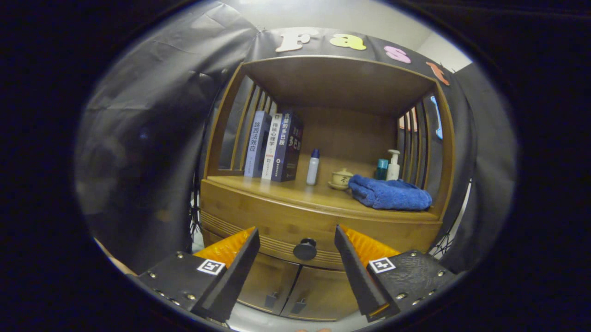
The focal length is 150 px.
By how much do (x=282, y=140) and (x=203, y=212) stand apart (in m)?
0.329

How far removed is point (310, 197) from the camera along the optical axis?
0.309 metres

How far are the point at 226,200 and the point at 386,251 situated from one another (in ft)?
0.939

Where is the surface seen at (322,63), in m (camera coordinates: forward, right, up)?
(0.292, 0.061, 0.326)

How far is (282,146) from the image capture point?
465 millimetres

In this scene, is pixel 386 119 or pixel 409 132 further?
pixel 386 119

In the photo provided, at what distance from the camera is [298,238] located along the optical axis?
24.2 cm

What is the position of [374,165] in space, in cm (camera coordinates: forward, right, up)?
(55.3, 29.9, 3.1)

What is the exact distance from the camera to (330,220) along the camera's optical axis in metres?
0.231

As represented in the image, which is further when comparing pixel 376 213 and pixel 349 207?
pixel 349 207

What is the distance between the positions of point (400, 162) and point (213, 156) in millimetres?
589

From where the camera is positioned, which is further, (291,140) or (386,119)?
(386,119)

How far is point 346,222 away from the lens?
22.5 cm

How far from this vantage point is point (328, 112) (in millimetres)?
596

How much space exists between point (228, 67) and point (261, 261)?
38.88 inches

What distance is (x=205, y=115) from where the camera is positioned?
578 millimetres

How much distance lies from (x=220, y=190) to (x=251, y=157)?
7.84 inches

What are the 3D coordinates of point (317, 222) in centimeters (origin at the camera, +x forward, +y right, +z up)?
(23.6, 3.1, -9.5)

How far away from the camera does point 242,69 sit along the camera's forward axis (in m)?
0.325

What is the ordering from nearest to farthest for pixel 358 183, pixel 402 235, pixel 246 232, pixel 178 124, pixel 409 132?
pixel 246 232 < pixel 402 235 < pixel 358 183 < pixel 409 132 < pixel 178 124

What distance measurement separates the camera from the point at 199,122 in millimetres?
560

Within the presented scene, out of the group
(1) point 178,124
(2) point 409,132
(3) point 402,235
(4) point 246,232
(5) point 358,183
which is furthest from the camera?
(1) point 178,124

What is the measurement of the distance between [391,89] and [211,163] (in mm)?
557
